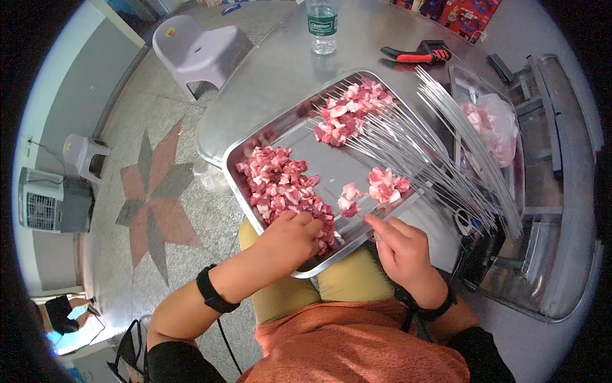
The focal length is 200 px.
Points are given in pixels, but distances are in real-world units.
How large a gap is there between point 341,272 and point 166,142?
1.317 m

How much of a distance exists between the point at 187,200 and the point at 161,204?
0.878ft

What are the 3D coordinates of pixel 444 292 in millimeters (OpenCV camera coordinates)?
(198, 143, 213)

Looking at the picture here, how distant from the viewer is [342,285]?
14.87 inches

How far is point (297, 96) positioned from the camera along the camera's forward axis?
0.376 metres

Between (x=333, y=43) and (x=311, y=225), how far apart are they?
0.447 metres

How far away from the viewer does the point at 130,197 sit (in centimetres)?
105.2

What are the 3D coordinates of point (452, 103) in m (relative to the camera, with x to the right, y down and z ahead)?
(0.293, -0.191, 0.291)

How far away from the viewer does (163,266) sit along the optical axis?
919mm

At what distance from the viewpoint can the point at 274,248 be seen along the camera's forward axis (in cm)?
22.5

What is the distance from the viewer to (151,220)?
97.3 centimetres

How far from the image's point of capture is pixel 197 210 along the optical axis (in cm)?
91.9

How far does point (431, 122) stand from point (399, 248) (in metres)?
0.341

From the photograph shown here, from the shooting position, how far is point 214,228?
0.894 metres

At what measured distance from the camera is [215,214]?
0.900m

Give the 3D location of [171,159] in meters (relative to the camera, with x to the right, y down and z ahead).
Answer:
(-0.867, -0.226, 0.981)
